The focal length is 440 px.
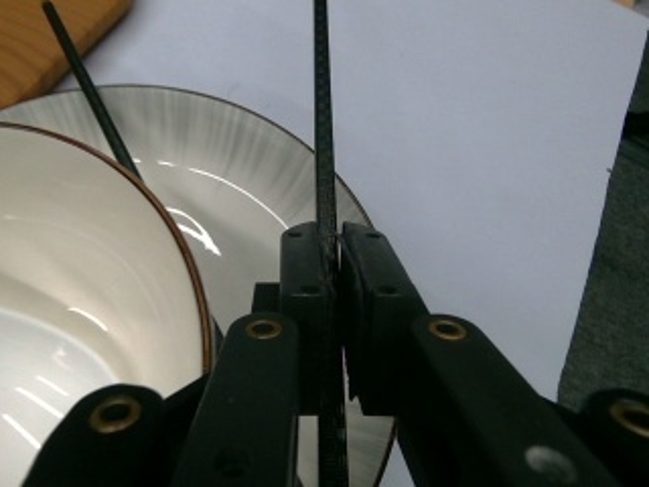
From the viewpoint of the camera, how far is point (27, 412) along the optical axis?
11.0cm

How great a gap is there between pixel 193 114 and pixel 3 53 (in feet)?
0.340

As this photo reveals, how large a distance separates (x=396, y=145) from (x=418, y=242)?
48 millimetres

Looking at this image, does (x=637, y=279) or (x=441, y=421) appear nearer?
(x=441, y=421)

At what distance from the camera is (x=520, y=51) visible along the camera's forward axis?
0.236 metres

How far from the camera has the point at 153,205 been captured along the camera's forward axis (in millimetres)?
92

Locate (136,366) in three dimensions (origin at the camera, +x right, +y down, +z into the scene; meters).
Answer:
(-0.056, 0.037, 0.128)

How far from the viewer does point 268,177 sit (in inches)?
6.39

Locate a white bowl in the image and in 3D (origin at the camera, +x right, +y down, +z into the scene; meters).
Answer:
[35, 222], at (-0.083, -0.006, 0.120)

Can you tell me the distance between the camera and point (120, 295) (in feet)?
0.424

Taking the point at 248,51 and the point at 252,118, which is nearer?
the point at 252,118

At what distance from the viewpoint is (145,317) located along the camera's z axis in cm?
12.7

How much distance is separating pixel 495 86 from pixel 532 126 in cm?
2.7

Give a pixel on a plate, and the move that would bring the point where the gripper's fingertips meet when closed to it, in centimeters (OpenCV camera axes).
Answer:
(258,183), offset (-2.5, -2.9, 5.2)

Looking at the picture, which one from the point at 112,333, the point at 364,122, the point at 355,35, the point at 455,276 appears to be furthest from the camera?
the point at 355,35

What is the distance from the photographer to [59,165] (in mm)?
101

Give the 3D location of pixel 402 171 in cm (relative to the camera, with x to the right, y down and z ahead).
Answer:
(3.4, -3.2, 19.7)

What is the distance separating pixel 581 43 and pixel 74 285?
0.271 m

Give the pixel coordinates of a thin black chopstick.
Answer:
[323,122]

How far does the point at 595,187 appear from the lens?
209 millimetres
